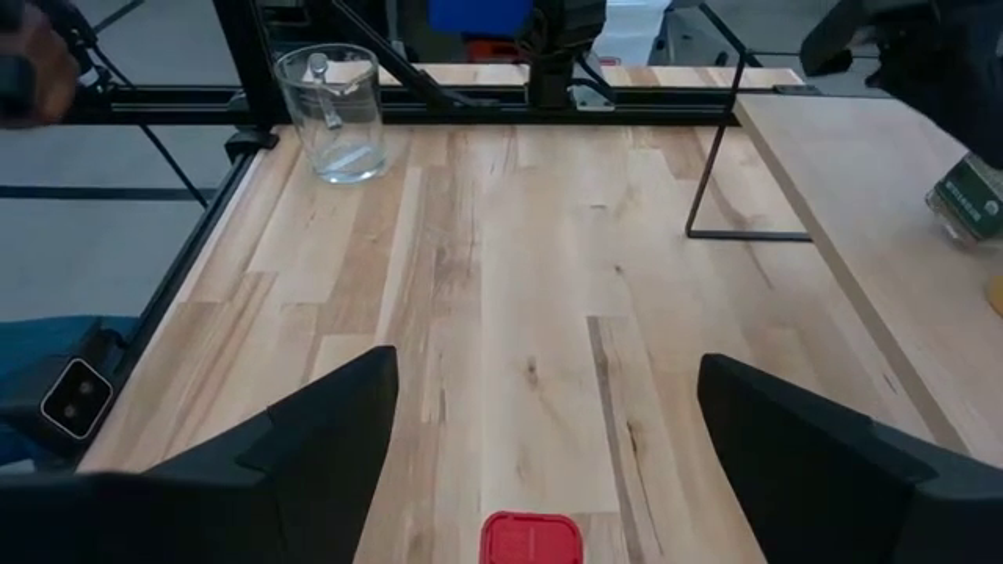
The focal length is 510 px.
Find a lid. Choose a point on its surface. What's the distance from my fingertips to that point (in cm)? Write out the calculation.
Where the fingertips would meet: at (553, 373), depth ≈ 10.9 cm
Lid: at (524, 538), depth ≈ 23.9 cm
Forward = object depth - fingertip depth = 23.9 - 10.9 = 13.0 cm
Right of the fingertips ≈ -0.1 cm
Down from the fingertips ≈ 10.1 cm
Total distance = √(forward² + right² + down²) = √(13.0² + (-0.1)² + 10.1²) = 16.5 cm
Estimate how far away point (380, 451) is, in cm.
9.5
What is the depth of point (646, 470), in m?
0.35
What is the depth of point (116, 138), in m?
2.07
